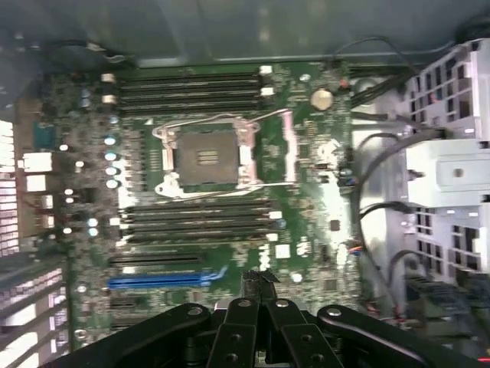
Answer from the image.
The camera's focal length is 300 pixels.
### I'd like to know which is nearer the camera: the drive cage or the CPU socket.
drive cage

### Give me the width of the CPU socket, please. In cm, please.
8.7

